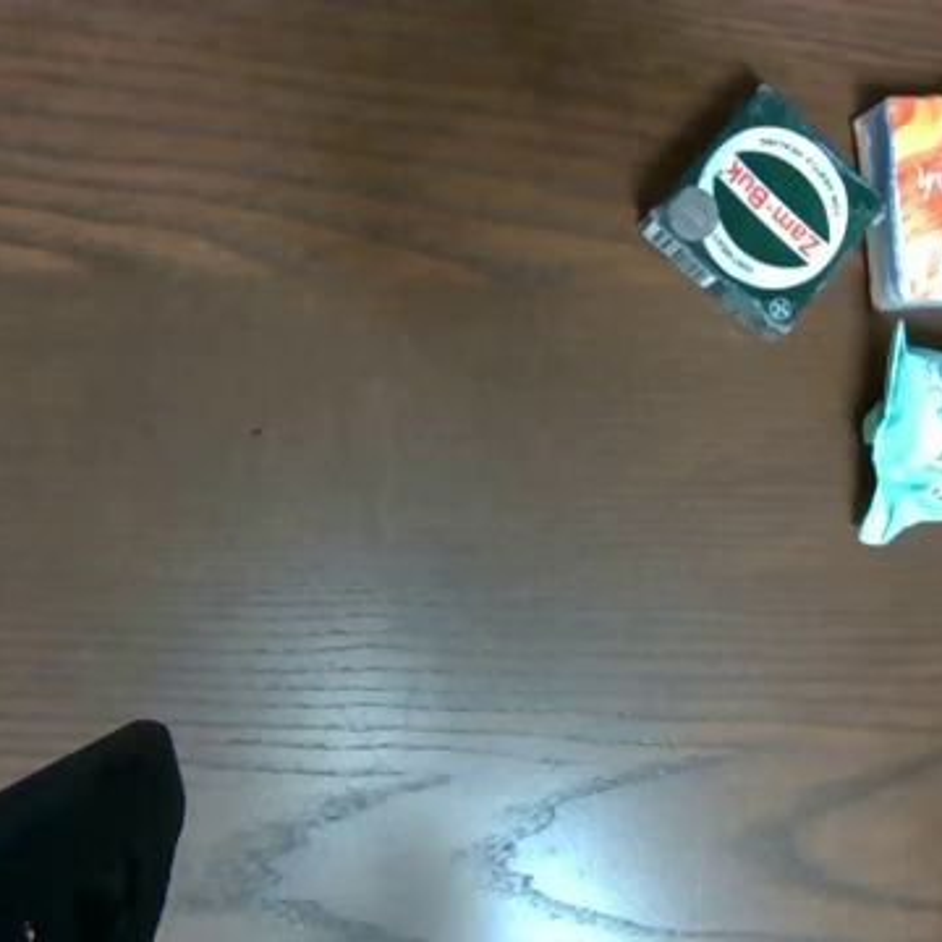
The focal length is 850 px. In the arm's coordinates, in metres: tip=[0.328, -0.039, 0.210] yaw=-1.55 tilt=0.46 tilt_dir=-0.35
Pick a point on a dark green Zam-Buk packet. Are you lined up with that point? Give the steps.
Dark green Zam-Buk packet: pixel (760, 223)
Going straight down, the gripper lands at: (472, 548)
Gap right in the picture ≈ 0.097 m
Gap up in the picture ≈ 0.116 m
Picture right, in the arm's axes = (cos(yaw), sin(yaw)) = (cos(-1.55), sin(-1.55)) = (0.021, -1.000)
Picture up, in the arm's axes = (-sin(yaw), cos(yaw)) = (1.000, 0.021)
Move = gap right × picture right + gap up × picture up = 0.097 × (0.021, -1.000) + 0.116 × (1.000, 0.021) = (0.118, -0.095) m
New position = tip + move = (0.328, -0.039) + (0.118, -0.095) = (0.446, -0.134) m
Length of the move = √(0.118² + (-0.095)²) = 0.151 m
Lined up (within 0.02 m)? 0.151 ≥ 0.02, so no
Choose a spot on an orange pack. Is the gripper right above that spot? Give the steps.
Orange pack: pixel (932, 142)
Going straight down, the gripper lands at: (472, 548)
Gap right in the picture ≈ 0.159 m
Gap up in the picture ≈ 0.147 m
Picture right, in the arm's axes = (cos(yaw), sin(yaw)) = (cos(-1.55), sin(-1.55)) = (0.021, -1.000)
Picture up, in the arm's axes = (-sin(yaw), cos(yaw)) = (1.000, 0.021)
Move = gap right × picture right + gap up × picture up = 0.159 × (0.021, -1.000) + 0.147 × (1.000, 0.021) = (0.150, -0.156) m
New position = tip + move = (0.328, -0.039) + (0.150, -0.156) = (0.478, -0.195) m
Length of the move = √(0.150² + (-0.156)²) = 0.216 m
Lined up (within 0.02 m)? 0.216 ≥ 0.02, so no
